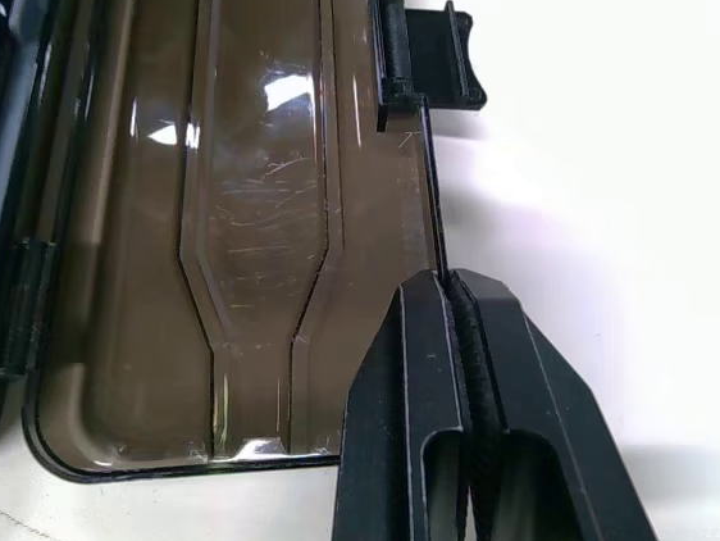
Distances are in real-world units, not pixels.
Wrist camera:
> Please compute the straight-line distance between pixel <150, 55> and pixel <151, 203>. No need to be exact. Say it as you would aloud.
forty-five millimetres
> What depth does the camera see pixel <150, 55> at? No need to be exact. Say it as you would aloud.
one hundred thirty-seven millimetres
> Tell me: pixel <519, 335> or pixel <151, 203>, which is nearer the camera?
pixel <519, 335>
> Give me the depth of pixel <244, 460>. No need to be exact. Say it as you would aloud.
one hundred four millimetres
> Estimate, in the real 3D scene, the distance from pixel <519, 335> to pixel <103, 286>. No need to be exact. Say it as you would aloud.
ninety-two millimetres
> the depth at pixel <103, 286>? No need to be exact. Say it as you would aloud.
one hundred fifteen millimetres
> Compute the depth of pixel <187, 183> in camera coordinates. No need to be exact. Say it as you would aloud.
one hundred twenty-four millimetres
